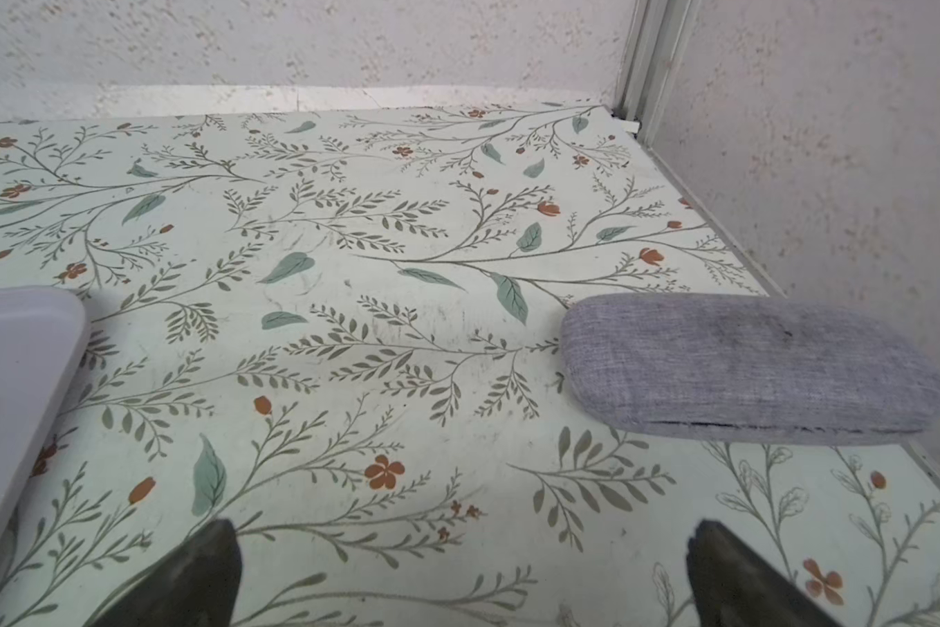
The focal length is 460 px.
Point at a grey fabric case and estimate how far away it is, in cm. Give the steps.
Pixel: (727, 367)
Edge pixels: (750, 440), (757, 297)
Apparent size = sqrt((757 - 750)**2 + (440 - 297)**2) = 143 px
True size ~ 6.0 cm
Depth = focal length * true size / apparent size = 460 * 6.0 / 143 = 19.3 cm
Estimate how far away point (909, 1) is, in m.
0.257
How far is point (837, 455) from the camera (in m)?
0.204
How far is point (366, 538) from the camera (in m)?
0.173
